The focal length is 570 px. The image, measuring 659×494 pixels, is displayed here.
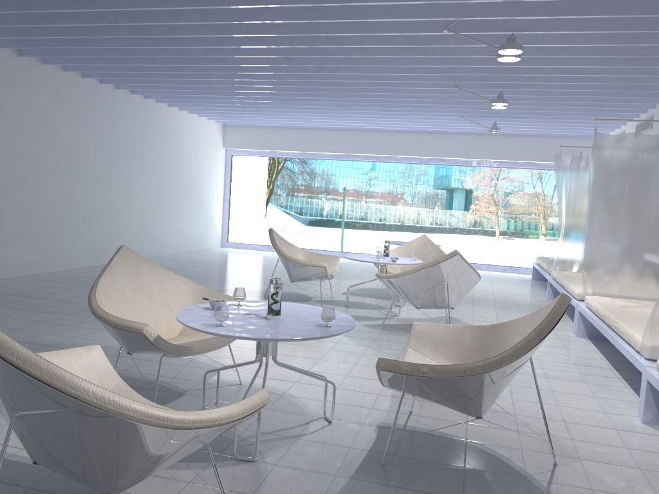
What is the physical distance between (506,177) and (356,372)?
9116 millimetres

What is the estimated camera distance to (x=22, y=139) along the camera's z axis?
6439 mm

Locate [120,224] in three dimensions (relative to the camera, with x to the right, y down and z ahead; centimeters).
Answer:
(-306, -32, 833)

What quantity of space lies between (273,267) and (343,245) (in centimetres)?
409

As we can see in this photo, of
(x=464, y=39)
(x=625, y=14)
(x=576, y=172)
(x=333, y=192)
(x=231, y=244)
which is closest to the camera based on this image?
(x=625, y=14)

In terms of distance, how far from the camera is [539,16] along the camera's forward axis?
3.96 m

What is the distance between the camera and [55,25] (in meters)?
4.95

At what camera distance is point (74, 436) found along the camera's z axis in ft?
4.91

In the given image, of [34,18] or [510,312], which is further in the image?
[510,312]

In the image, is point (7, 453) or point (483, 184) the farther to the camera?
point (483, 184)

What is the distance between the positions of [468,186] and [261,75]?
21.4ft

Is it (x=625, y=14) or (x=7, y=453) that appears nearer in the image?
(x=7, y=453)

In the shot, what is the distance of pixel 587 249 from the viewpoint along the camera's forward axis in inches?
205

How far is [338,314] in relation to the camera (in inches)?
111

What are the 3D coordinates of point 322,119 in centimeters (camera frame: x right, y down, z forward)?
(-13, -218, 978)

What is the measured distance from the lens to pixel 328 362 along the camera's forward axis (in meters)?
3.87

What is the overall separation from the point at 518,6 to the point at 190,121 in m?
7.17

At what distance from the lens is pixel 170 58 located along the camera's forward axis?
20.4 ft

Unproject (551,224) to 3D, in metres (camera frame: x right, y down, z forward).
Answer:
(4.52, -0.45, 11.63)

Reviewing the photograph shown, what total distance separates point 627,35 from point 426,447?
3686 mm

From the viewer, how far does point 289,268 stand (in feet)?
19.2

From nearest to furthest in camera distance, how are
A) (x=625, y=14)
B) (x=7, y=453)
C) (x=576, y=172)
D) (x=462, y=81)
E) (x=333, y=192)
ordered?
(x=7, y=453) → (x=625, y=14) → (x=462, y=81) → (x=576, y=172) → (x=333, y=192)

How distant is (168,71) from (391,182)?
21.8ft
